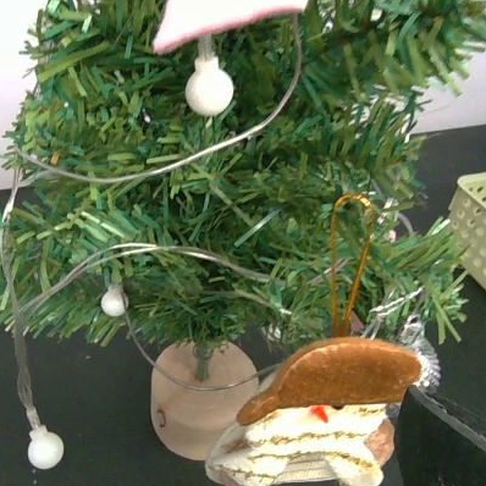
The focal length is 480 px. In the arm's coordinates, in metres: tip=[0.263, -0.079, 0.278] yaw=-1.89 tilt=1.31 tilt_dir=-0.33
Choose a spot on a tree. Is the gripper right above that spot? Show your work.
Tree: pixel (385, 31)
Going straight down, the gripper lands: below the picture
Gap right in the picture ≈ 0.055 m
Gap up in the picture ≈ 0.092 m
Picture right, in the arm's axes = (cos(yaw), sin(yaw)) = (cos(-1.89), sin(-1.89)) = (-0.314, -0.949)
Picture up, in the arm's axes = (-sin(yaw), cos(yaw)) = (0.949, -0.314)
Move = gap right · picture right + gap up · picture up = 0.055 · (-0.314, -0.949) + 0.092 · (0.949, -0.314) = (0.070, -0.081) m
Goal = tip + move = (0.263, -0.079) + (0.070, -0.081) = (0.333, -0.160) m
Length of the move = √(0.070² + (-0.081)²) = 0.107 m
Lined up (within 0.02 m)? 0.107 ≥ 0.02, so no
